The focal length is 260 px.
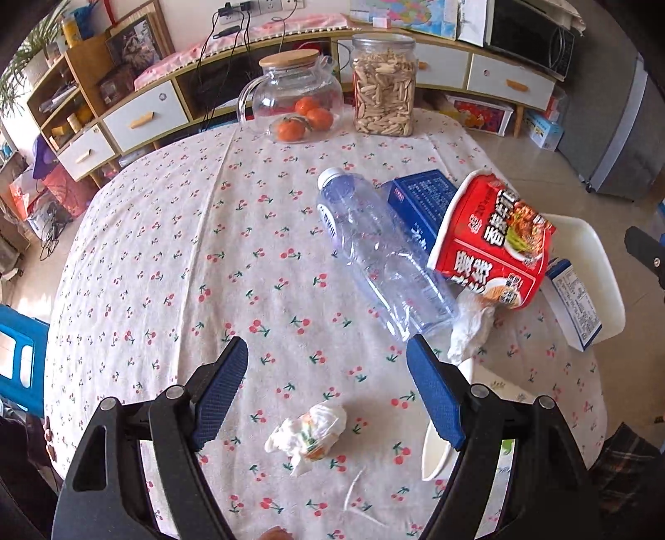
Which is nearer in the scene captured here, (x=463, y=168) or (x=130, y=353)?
(x=130, y=353)

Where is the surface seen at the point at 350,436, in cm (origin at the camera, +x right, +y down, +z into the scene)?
(1.7, 11.9, 16.1)

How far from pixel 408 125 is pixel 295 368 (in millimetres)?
341

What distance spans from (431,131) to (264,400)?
410 millimetres

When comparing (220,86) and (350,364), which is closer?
(350,364)

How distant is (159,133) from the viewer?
0.724 metres

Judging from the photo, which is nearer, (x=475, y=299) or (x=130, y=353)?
(x=475, y=299)

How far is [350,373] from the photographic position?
7.31 inches

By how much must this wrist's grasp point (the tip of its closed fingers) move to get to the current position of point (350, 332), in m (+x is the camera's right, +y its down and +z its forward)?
(0.019, 0.012, 0.071)

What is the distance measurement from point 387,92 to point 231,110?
2.365 ft

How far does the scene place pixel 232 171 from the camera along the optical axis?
0.315 m

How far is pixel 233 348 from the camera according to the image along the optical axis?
0.324 feet

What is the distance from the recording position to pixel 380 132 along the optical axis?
326 millimetres

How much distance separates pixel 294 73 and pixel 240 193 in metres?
0.179

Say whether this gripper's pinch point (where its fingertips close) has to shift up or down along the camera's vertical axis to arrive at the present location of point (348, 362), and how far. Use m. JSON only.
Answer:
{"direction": "down", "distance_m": 0.033}

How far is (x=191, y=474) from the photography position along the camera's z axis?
0.130 ft

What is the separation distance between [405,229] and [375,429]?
0.160 metres

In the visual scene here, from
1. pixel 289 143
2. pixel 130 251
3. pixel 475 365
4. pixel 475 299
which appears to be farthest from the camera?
pixel 289 143

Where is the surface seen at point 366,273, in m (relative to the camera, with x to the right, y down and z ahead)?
(0.028, -0.001, 0.184)

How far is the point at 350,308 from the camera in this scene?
0.211 m

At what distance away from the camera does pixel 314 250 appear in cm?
24.3

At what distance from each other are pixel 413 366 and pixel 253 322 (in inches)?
5.86

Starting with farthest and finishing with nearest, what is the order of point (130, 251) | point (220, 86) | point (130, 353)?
point (220, 86) > point (130, 251) > point (130, 353)

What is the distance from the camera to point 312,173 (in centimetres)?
29.7

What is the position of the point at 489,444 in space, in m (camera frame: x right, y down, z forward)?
(0.043, 0.045, 0.047)

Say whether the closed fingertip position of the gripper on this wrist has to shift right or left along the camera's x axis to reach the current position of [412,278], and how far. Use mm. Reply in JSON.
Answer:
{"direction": "right", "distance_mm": 61}

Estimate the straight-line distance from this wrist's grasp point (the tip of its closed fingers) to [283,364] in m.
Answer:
0.080
